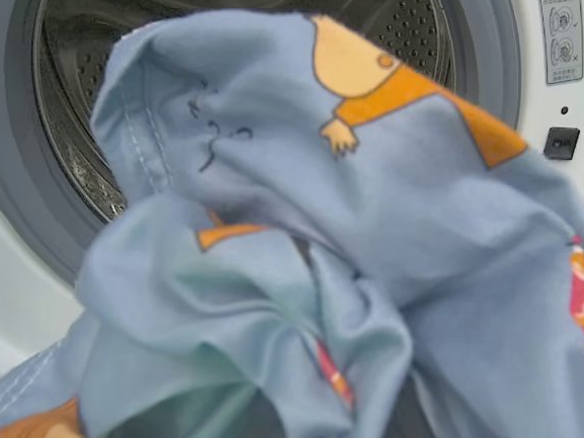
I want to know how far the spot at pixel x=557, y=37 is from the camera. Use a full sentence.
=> The z-distance from the camera to the spot at pixel x=557, y=37 is 28.1 centimeters.
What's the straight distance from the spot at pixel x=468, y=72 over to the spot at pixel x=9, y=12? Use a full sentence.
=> The estimated distance from the spot at pixel x=9, y=12 to the spot at pixel x=468, y=72 is 25.4 centimeters.
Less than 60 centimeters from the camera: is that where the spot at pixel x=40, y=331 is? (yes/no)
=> yes
